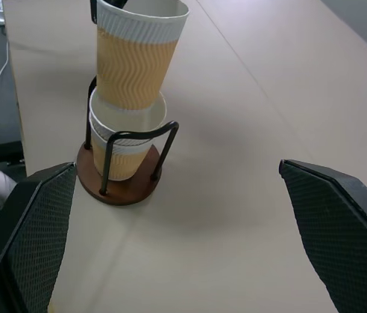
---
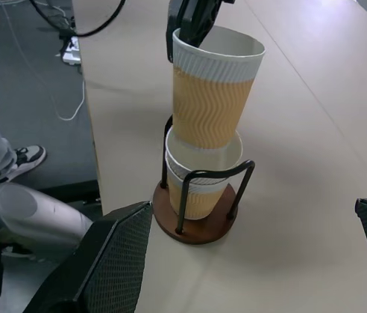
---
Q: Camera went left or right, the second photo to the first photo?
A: Right
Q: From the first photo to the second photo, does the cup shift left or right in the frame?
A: Right
